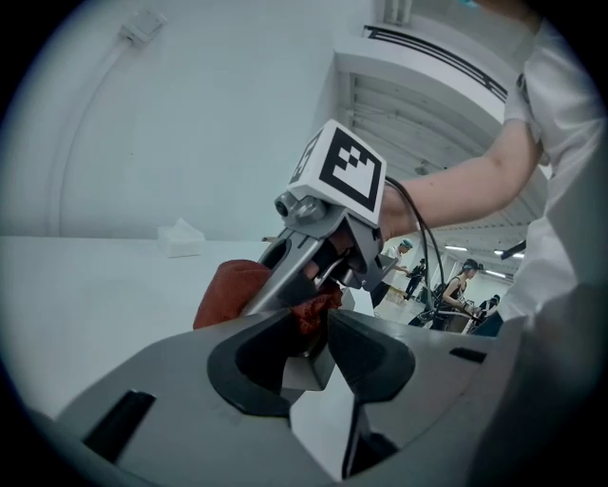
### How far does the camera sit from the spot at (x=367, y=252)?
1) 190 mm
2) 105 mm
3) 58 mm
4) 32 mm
2

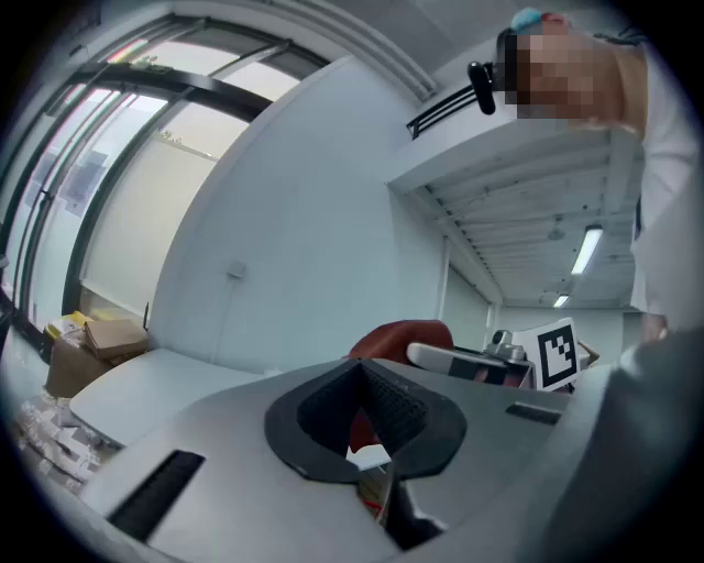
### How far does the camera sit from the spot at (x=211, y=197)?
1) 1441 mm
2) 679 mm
2

